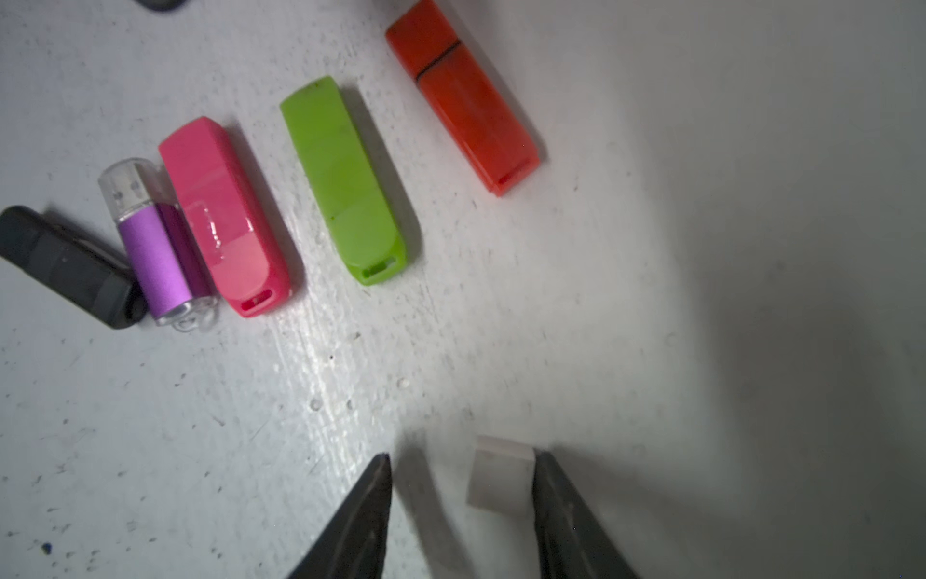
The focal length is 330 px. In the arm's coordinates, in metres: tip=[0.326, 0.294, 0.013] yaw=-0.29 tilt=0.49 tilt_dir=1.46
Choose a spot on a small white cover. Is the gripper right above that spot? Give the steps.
Small white cover: pixel (501, 476)
Going straight down, the gripper lands at: (462, 466)
Gap right in the picture ~ 0.012 m
Gap up in the picture ~ -0.001 m
Picture right, in the arm's axes = (cos(yaw), sin(yaw)) = (cos(-0.29), sin(-0.29)) = (0.958, -0.286)
Picture up, in the arm's axes = (-sin(yaw), cos(yaw)) = (0.286, 0.958)
Move = gap right * picture right + gap up * picture up = 0.012 * (0.958, -0.286) + (-0.001) * (0.286, 0.958) = (0.011, -0.004) m
Goal = tip + move = (0.326, 0.294) + (0.011, -0.004) = (0.337, 0.290) m
Distance to move = sqrt(0.011**2 + (-0.004)**2) = 0.012 m
Lined up (within 0.02 m)? 0.012 < 0.02, so yes
